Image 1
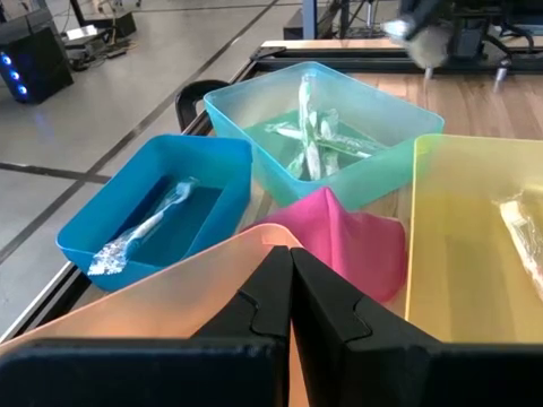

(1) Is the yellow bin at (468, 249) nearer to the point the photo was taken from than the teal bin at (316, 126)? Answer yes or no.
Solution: yes
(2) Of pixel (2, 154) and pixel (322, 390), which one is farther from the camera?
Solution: The farther one is pixel (2, 154).
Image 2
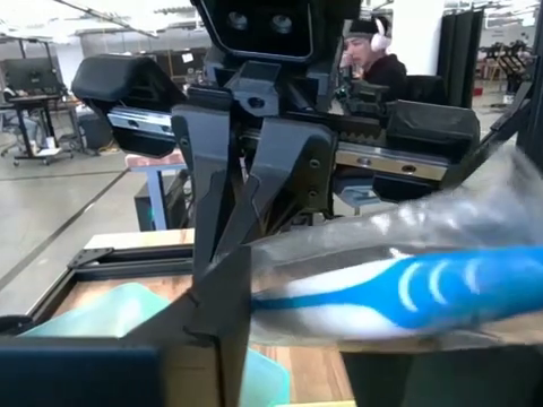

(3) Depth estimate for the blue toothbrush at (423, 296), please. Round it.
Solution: About 7 cm from the camera.
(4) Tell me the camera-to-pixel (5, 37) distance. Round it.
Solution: 438 cm from the camera.
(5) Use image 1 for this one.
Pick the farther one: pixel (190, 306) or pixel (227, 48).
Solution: My answer is pixel (227, 48).
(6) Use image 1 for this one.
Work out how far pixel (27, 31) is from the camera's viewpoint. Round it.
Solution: Roughly 316 cm.
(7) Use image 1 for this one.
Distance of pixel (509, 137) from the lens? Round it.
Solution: Somewhere near 47 cm.
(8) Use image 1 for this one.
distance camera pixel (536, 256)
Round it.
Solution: It's roughly 32 cm from the lens.
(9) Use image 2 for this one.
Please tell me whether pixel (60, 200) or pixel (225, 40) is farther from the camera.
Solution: Pixel (60, 200) lies farther out.
